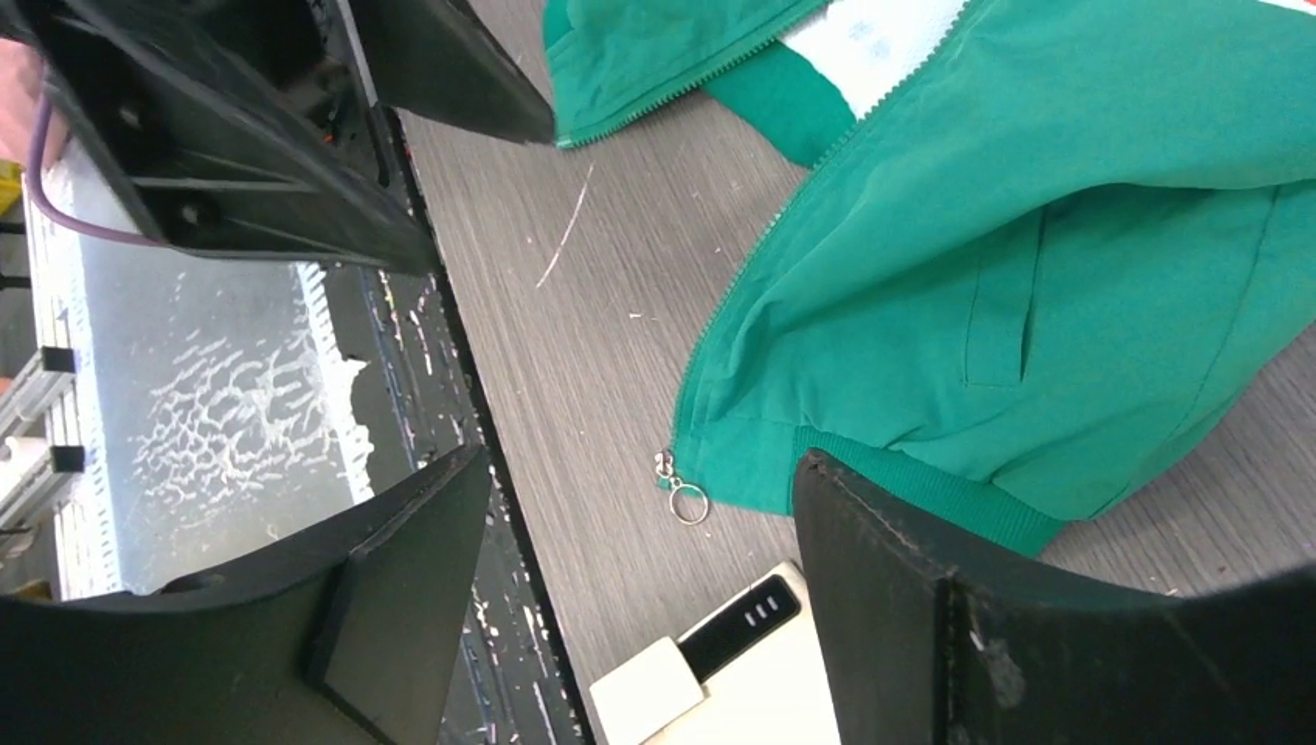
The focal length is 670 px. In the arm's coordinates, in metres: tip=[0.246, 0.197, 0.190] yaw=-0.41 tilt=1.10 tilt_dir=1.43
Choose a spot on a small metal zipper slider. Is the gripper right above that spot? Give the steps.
Small metal zipper slider: at (664, 464)
Going straight down, the gripper lands at: (826, 473)
Gap right in the image ≈ -0.083 m
Gap up in the image ≈ 0.006 m
Image right, in the arm's axes = (cos(yaw), sin(yaw)) = (cos(-0.41), sin(-0.41)) = (0.917, -0.399)
Image up, in the arm's axes = (-sin(yaw), cos(yaw)) = (0.399, 0.917)
Move = gap right · image right + gap up · image up = -0.083 · (0.917, -0.399) + 0.006 · (0.399, 0.917) = (-0.074, 0.039) m
New position = tip + move = (0.246, 0.197) + (-0.074, 0.039) = (0.172, 0.236) m
Length of the move = √((-0.074)² + 0.039²) = 0.084 m
Lined up (within 0.02 m)? 0.084 ≥ 0.02, so no
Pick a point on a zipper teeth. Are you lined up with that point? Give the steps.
Zipper teeth: at (848, 138)
Going straight down, the gripper lands at: (826, 473)
Gap right in the image ≈ 0.028 m
Gap up in the image ≈ 0.128 m
Image right, in the arm's axes = (cos(yaw), sin(yaw)) = (cos(-0.41), sin(-0.41)) = (0.917, -0.399)
Image up, in the arm's axes = (-sin(yaw), cos(yaw)) = (0.399, 0.917)
Move = gap right · image right + gap up · image up = 0.028 · (0.917, -0.399) + 0.128 · (0.399, 0.917) = (0.077, 0.106) m
New position = tip + move = (0.246, 0.197) + (0.077, 0.106) = (0.323, 0.303) m
Length of the move = √(0.077² + 0.106²) = 0.131 m
Lined up (within 0.02 m)? 0.131 ≥ 0.02, so no
